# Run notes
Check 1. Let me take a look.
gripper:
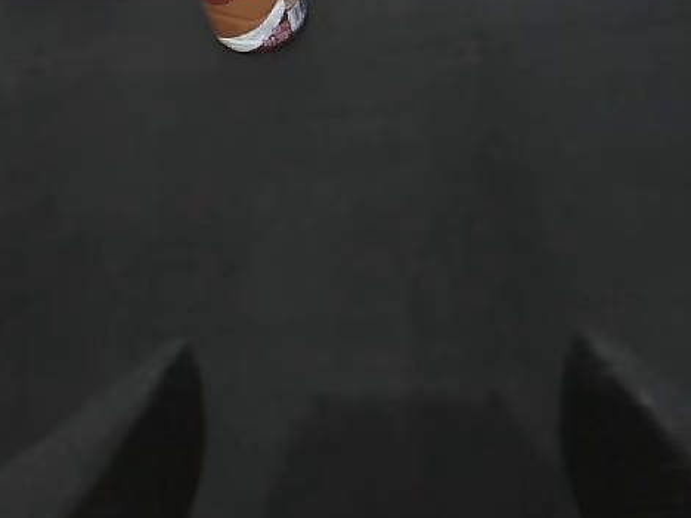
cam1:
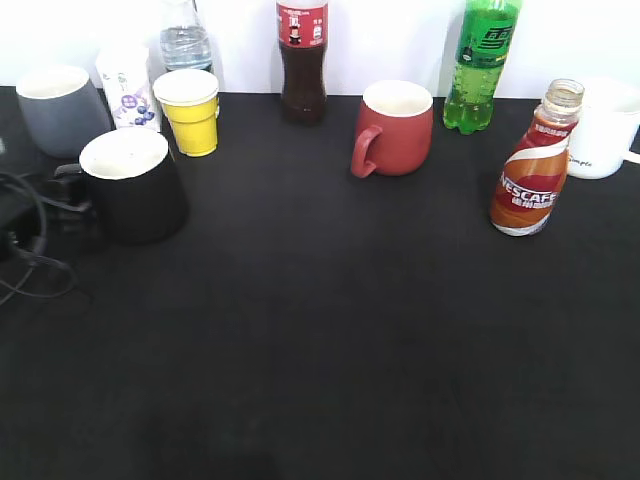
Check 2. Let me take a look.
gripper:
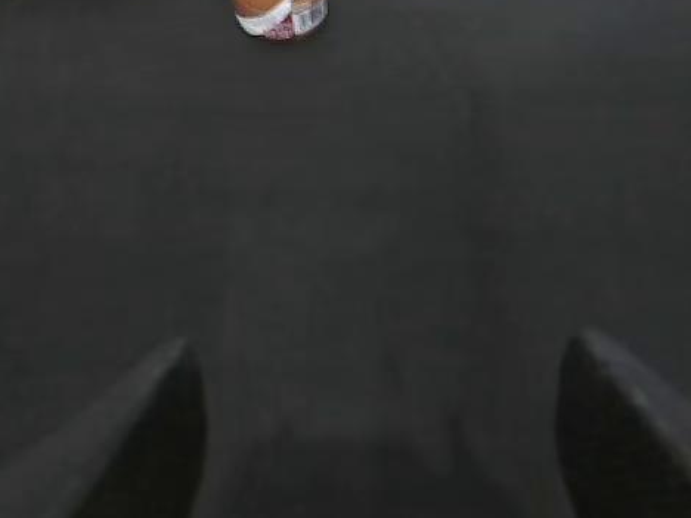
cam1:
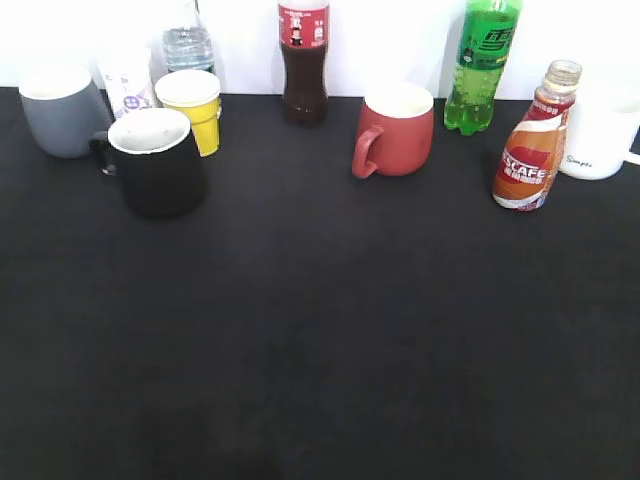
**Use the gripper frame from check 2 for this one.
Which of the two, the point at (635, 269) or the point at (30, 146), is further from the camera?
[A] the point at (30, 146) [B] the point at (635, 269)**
[A] the point at (30, 146)

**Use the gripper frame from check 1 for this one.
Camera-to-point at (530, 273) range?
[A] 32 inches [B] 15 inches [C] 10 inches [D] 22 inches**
[C] 10 inches

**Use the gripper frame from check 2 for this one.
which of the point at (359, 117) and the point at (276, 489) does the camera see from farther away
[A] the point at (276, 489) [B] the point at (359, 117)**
[B] the point at (359, 117)

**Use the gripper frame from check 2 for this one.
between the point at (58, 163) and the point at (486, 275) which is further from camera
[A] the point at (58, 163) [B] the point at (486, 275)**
[A] the point at (58, 163)

